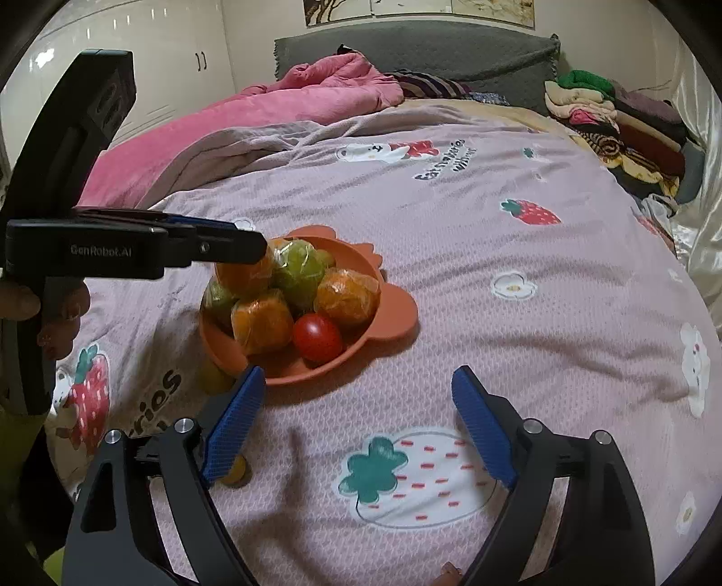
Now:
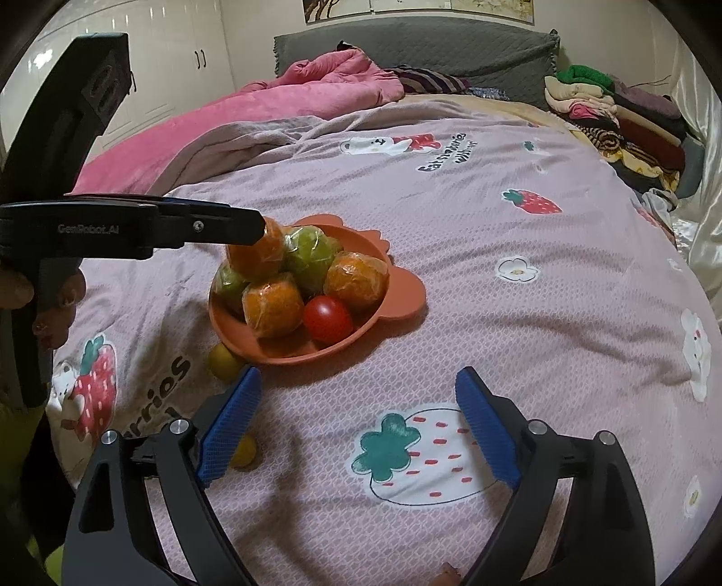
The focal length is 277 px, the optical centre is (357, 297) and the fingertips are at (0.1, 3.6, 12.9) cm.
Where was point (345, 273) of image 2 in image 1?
[334, 291]
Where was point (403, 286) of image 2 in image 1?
[394, 305]
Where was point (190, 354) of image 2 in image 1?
[181, 368]
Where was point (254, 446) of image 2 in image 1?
[243, 464]
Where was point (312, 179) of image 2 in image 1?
[307, 187]
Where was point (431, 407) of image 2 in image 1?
[419, 431]
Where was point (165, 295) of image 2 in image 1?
[157, 307]
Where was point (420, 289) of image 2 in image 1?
[412, 308]
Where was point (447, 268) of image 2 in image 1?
[441, 284]
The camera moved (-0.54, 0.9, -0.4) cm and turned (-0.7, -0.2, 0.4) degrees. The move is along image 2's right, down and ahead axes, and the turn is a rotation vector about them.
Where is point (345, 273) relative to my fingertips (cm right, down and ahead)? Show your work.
In image 1: (334, 291)
Lens distortion: small
With the camera's turn undone = (334, 291) rotated by (0.7, 0.2, -0.4) degrees = (335, 288)
Disparity in y = 288 - 273 = 15 px
Pixels from centre = 288 - 297 = -9 px
Depth = (focal length · move down - pixels from centre · move ahead) / disparity = (277 · 0.9 - (-9) · (-0.4)) / 15 = (249.3 - 3.6) / 15 = 245.7 / 15 = 16.4 cm
Right of the camera = (x - centre x) · depth / focal length = (345 - 357) · 16.4 / 277 = -0.7 cm
Down from the camera = (y - centre y) · depth / focal length = (273 - 297) · 16.4 / 277 = -1.4 cm
From the fingertips = (right, down, depth) - fingertips = (-0.7, -1.4, 16.4) - (0.1, 3.6, 12.9) = (-0.8, -5.0, 3.5) cm
Is that point where the fingertips would close? no
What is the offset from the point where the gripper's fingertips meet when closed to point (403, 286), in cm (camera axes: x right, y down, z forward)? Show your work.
In image 1: (394, 305)
Lens distortion: small
With the camera's turn undone = (394, 305) rotated by (0.7, 0.2, -0.4) degrees = (395, 301)
Disparity in y = 301 - 286 = 15 px
Pixels from centre = 301 - 297 = 4 px
Depth = (focal length · move down - pixels from centre · move ahead) / disparity = (277 · 0.9 - 4 · (-0.4)) / 15 = (249.3 - (-1.6)) / 15 = 250.9 / 15 = 16.7 cm
Right of the camera = (x - centre x) · depth / focal length = (403 - 357) · 16.7 / 277 = 2.8 cm
Down from the camera = (y - centre y) · depth / focal length = (286 - 297) · 16.7 / 277 = -0.7 cm
From the fingertips = (right, down, depth) - fingertips = (2.8, -0.7, 16.7) - (0.1, 3.6, 12.9) = (2.7, -4.3, 3.8) cm
Is that point where the fingertips would close? no
